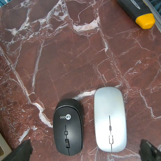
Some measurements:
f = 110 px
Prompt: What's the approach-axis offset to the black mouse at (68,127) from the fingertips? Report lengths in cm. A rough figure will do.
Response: Around 9 centimeters.

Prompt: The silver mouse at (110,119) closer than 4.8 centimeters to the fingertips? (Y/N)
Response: N.

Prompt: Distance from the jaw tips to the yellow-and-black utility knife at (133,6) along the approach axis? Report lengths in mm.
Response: Around 216 millimeters.

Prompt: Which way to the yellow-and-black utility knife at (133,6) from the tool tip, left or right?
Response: Right.

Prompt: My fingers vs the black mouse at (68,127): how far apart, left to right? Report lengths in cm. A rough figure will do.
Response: Left by 3 centimeters.

